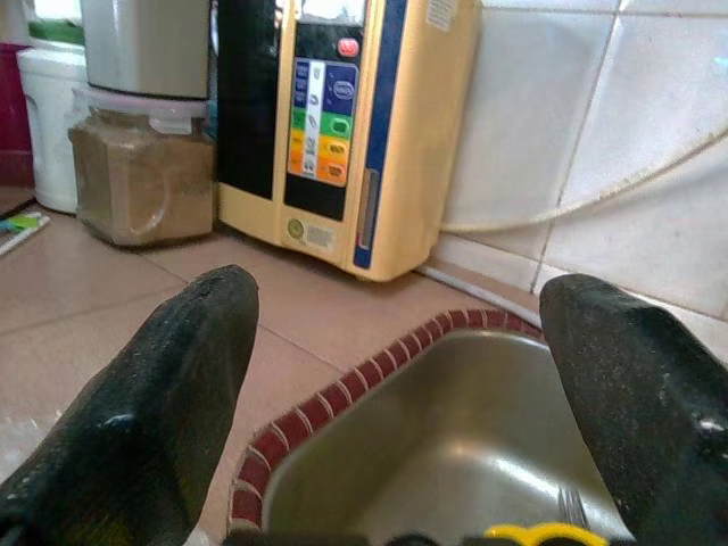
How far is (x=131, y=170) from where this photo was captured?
1.315 feet

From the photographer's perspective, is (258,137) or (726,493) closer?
(726,493)

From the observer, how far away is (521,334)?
0.417 m

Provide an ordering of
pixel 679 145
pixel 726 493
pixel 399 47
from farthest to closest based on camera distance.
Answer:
pixel 679 145, pixel 399 47, pixel 726 493

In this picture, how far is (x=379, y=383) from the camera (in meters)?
0.322

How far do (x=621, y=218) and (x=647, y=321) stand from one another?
1.343ft

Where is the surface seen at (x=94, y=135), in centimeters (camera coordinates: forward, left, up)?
(40.3, 24.0, 11.6)

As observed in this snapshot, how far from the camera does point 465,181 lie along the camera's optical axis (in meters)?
0.503

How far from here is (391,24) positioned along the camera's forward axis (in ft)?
1.108

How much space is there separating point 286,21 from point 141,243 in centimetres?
24.0

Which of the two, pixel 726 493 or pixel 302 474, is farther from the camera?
pixel 302 474

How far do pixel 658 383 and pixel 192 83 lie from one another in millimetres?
474

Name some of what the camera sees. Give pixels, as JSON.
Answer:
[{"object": "cream water machine", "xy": [331, 126]}]

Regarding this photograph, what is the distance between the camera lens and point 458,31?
14.73 inches

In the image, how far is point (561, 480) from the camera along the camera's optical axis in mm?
417

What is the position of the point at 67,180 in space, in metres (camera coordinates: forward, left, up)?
(0.481, 0.315, 0.092)

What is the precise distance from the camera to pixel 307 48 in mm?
379

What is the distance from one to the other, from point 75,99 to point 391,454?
427 millimetres
